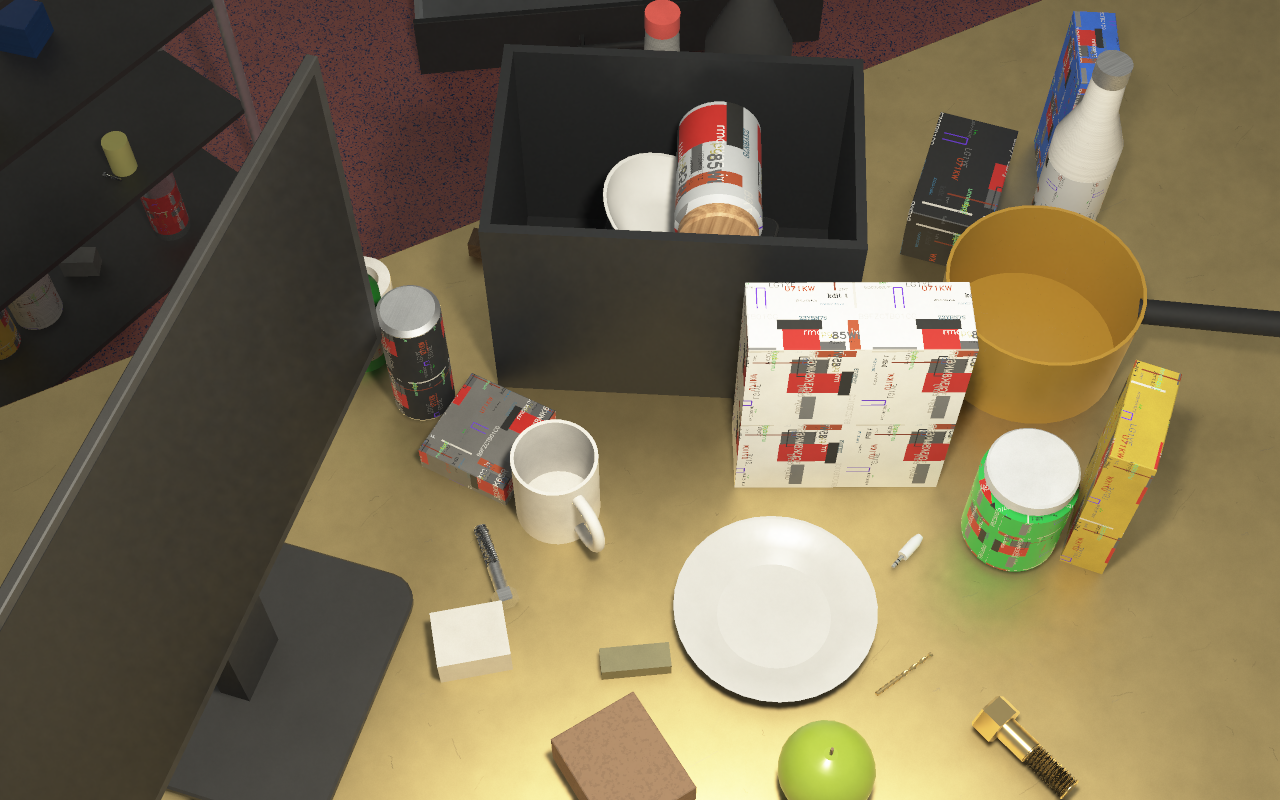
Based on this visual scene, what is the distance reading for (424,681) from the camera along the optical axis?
4.267 feet

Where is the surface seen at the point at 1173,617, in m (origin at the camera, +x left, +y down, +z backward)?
(-0.433, 0.177, -1.331)

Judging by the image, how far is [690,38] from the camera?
9.282ft

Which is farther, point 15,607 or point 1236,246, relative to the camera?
point 1236,246

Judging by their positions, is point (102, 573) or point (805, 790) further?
point (805, 790)

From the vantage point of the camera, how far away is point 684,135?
136.4 cm

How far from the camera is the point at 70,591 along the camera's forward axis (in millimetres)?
922

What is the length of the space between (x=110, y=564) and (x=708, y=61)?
664mm

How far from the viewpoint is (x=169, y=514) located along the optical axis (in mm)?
1024

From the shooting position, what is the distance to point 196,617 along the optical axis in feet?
3.64

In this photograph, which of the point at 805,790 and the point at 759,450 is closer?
the point at 805,790

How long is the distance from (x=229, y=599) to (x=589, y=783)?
0.30m

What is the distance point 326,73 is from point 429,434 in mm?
1619

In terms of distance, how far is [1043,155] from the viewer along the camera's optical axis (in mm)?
1556

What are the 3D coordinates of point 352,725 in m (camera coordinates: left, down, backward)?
(0.223, 0.252, -1.270)

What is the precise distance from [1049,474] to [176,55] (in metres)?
2.06

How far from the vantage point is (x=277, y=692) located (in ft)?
4.21
